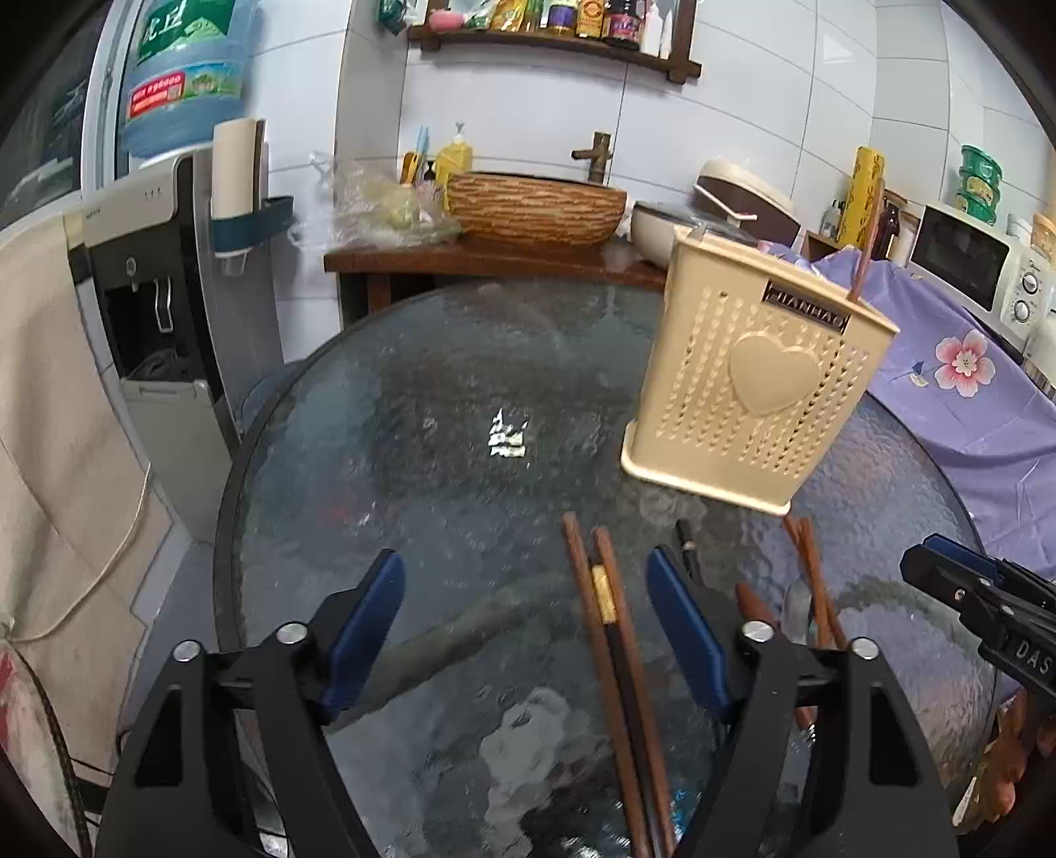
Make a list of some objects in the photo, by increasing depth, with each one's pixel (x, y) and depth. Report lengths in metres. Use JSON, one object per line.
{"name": "brown wooden chopstick", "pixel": [626, 624], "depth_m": 0.177}
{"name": "metal spoon", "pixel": [796, 612], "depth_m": 0.179}
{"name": "beige plastic utensil holder", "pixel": [758, 360], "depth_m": 0.191}
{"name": "black chopstick", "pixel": [688, 548], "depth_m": 0.216}
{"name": "brown woven basin", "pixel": [513, 208], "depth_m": 0.642}
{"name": "clear plastic bag", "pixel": [370, 208], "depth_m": 0.644}
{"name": "yellow soap bottle", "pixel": [457, 156], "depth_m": 0.840}

